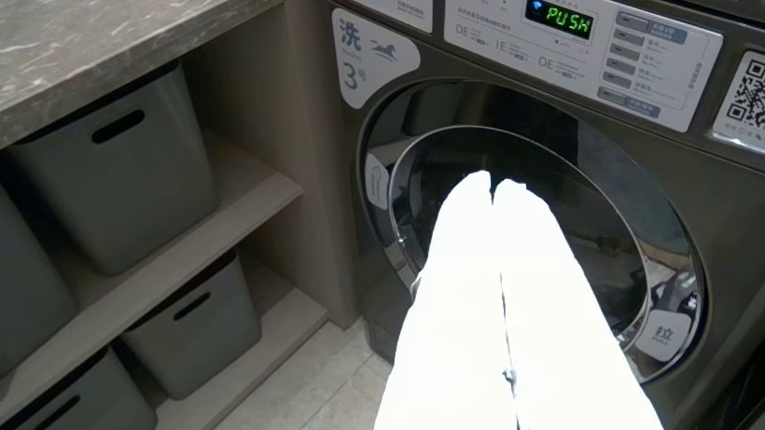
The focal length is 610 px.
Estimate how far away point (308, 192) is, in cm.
114.4
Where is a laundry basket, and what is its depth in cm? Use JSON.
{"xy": [114, 164], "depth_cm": 85.1}
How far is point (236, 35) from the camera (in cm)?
95.4
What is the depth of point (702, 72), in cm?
52.8
